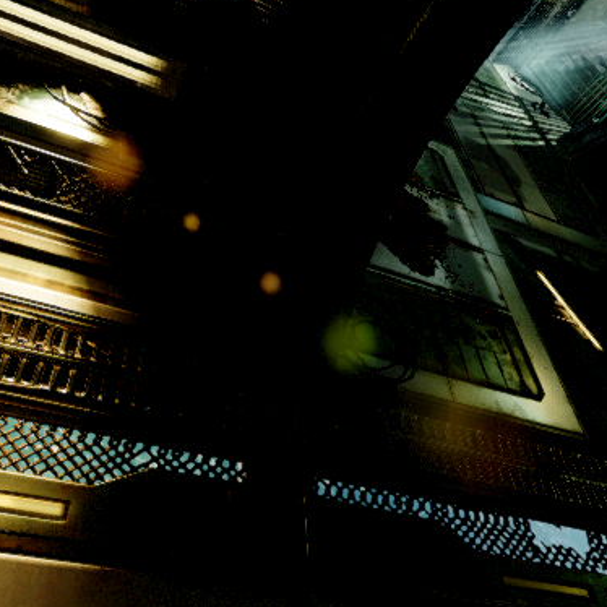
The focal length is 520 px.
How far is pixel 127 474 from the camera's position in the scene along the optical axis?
7.54 ft

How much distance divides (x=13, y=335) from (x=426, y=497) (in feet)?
7.88

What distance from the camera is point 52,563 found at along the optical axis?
2013mm

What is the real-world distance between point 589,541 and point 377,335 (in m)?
1.74

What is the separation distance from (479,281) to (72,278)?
135 inches

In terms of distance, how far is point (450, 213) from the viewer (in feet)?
17.3

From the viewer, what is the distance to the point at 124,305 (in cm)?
282

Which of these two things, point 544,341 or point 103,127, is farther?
point 544,341

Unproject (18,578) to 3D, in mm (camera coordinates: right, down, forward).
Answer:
(-1079, 1023, 1931)

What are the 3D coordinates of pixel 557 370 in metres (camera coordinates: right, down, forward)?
(1.94, 0.48, 4.52)

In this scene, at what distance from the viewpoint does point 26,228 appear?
2.74 metres

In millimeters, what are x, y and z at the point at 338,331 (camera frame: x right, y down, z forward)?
(175, 141, 3061)

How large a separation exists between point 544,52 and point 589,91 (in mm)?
1768

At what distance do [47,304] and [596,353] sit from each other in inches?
195

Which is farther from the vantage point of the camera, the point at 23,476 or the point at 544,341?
the point at 544,341

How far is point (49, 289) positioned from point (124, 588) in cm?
146

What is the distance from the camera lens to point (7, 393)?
2212mm

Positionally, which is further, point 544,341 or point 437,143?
point 437,143

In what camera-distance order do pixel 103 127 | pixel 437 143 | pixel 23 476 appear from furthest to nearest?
1. pixel 437 143
2. pixel 103 127
3. pixel 23 476

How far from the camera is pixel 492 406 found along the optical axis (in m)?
3.87

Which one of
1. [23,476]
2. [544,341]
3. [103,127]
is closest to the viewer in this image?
[23,476]

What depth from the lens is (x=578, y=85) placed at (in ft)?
40.7

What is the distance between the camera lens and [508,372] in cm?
420
